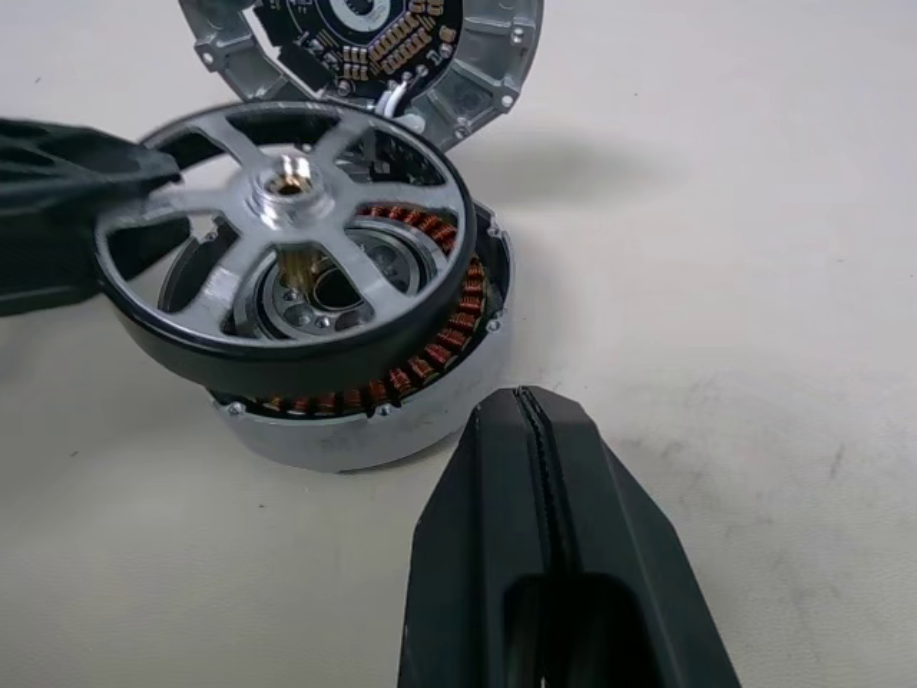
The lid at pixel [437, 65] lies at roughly 15.6 cm from the camera.
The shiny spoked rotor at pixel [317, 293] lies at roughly 12.8 cm from the camera.
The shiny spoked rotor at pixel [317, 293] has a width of 7.2 cm.
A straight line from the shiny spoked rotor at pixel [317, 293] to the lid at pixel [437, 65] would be 7.6 cm long.
